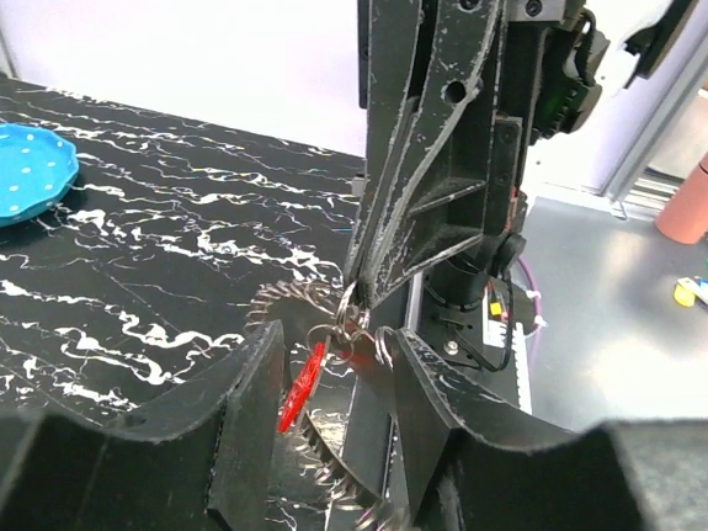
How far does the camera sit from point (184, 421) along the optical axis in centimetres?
7.6

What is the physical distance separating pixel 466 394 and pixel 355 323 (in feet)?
0.247

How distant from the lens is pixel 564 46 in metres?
0.285

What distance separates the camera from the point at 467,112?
0.630 ft

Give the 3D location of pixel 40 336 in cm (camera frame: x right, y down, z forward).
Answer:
(-29.3, 6.7, 43.8)

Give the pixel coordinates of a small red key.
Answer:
(301, 391)

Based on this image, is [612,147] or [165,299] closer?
[165,299]

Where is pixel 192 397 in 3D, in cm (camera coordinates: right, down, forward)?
(-3.0, 2.5, 8.8)

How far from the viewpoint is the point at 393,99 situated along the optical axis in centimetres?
18.0

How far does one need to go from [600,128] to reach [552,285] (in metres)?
0.275

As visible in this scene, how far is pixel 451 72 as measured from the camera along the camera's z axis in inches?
6.74

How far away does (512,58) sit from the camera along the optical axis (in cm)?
19.1

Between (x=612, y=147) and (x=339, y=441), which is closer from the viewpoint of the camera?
(x=339, y=441)

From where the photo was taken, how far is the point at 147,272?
1.681 feet

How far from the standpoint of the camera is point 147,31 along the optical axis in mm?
711

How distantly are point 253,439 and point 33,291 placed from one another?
0.467 metres

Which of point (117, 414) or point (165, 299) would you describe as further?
point (165, 299)

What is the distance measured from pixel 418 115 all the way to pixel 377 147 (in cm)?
1.8
